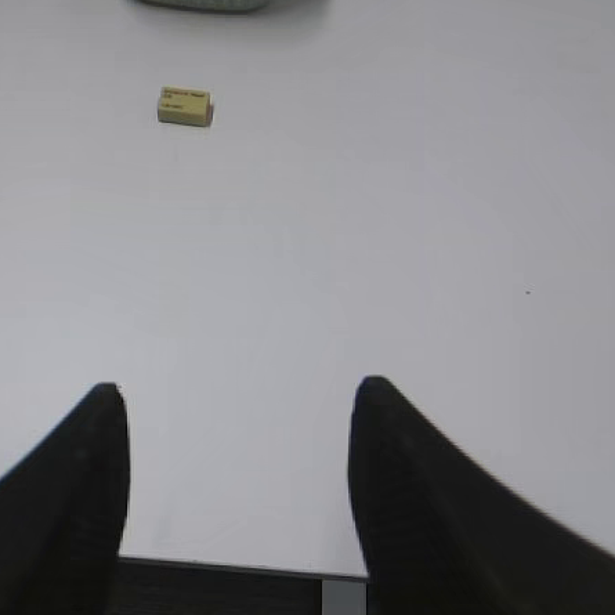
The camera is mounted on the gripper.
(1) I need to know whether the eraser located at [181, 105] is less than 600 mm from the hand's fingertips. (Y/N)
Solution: Y
